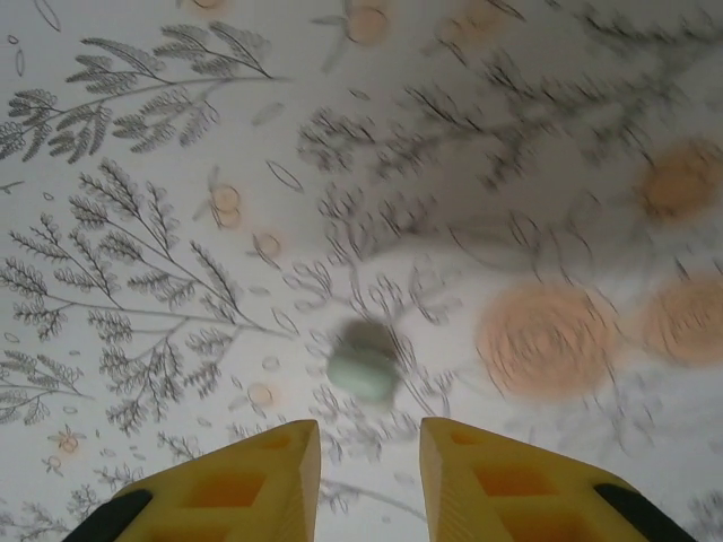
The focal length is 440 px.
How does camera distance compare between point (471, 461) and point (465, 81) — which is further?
point (465, 81)

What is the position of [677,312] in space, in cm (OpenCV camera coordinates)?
(8.7, 1.2, 12.1)

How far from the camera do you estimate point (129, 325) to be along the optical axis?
0.162m

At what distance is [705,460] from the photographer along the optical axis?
130 mm

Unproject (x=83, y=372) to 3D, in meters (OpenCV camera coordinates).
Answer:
(-0.111, 0.040, 0.172)

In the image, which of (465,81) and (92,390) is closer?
(465,81)

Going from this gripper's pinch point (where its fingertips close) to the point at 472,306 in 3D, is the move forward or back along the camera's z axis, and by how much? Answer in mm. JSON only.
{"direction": "forward", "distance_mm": 40}

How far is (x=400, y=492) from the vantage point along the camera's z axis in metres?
0.155

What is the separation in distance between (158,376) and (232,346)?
3.5 centimetres

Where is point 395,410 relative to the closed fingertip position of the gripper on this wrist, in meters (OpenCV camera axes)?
(0.009, 0.011, 0.054)

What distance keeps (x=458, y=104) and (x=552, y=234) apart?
4.4 cm

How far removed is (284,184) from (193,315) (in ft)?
0.191

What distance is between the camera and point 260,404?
15.8 centimetres

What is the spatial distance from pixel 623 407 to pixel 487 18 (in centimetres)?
11.7

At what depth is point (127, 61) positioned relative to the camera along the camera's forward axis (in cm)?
13.6

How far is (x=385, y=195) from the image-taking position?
130 mm

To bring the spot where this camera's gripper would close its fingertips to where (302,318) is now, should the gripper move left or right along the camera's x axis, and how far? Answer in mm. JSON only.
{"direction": "left", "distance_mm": 22}

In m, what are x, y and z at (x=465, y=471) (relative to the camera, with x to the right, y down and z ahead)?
(0.016, 0.031, 0.068)

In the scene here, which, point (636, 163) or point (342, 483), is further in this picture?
point (342, 483)

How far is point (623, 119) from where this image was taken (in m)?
0.112

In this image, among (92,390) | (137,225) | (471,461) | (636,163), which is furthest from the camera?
(92,390)

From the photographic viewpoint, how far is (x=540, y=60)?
0.369 feet

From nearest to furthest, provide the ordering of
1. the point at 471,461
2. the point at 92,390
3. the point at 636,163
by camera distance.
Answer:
the point at 471,461, the point at 636,163, the point at 92,390

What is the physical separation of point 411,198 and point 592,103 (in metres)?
0.053

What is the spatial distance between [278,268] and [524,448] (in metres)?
0.093

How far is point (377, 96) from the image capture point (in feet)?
0.404

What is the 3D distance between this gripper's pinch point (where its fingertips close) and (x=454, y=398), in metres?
0.056
